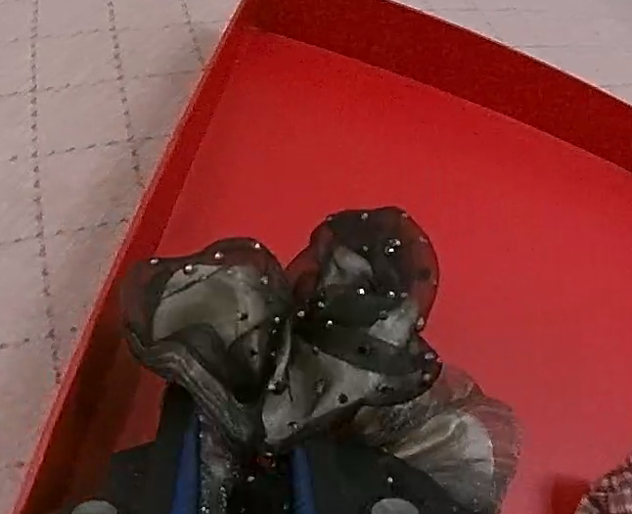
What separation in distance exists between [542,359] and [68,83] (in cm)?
20.3

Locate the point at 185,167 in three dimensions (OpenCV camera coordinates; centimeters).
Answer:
(-4.2, -2.9, 18.8)

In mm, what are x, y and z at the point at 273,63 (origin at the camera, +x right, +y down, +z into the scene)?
(-16, -79, 236)

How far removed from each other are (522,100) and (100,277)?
193 mm

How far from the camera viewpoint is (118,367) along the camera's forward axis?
0.15 m

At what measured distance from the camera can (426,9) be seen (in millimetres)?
308

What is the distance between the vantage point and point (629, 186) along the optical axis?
0.858 ft

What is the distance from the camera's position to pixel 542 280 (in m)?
0.21

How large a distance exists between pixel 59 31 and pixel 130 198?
102mm

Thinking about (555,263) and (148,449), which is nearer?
(148,449)

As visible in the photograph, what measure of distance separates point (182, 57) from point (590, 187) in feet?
0.62

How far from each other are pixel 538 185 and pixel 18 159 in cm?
20.4

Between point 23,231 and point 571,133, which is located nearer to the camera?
point 23,231

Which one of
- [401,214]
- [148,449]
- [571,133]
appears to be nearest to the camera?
[148,449]

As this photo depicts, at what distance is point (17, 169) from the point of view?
18.7 centimetres

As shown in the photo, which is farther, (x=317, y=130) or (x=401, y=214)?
(x=317, y=130)

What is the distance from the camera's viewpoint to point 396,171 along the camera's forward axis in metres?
0.22

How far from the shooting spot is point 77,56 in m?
0.23

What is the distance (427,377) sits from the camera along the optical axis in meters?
0.11

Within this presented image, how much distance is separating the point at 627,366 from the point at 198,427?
0.17m

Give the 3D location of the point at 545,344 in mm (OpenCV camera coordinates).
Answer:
(80, 30, 197)

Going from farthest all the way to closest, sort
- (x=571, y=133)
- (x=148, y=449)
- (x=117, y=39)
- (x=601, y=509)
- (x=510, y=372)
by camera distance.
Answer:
(x=571, y=133)
(x=117, y=39)
(x=510, y=372)
(x=601, y=509)
(x=148, y=449)

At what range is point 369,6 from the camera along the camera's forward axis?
23.2 cm
